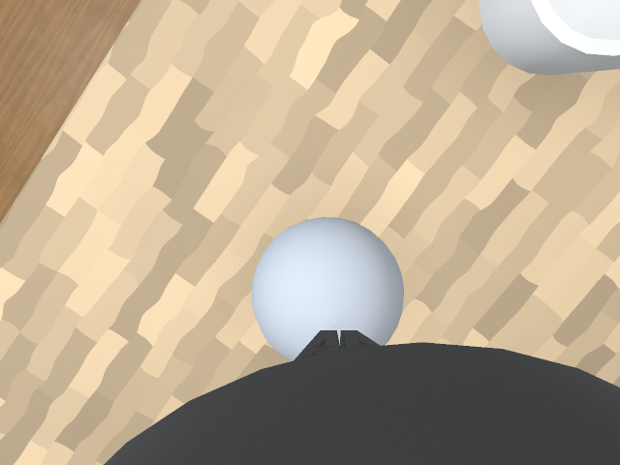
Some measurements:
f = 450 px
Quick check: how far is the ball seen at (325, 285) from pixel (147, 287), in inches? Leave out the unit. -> 4
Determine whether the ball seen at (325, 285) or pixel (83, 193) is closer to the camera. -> ball seen at (325, 285)
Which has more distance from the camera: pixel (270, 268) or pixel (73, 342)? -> pixel (73, 342)
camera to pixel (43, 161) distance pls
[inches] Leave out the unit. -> 9
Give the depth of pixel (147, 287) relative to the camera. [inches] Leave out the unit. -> 9
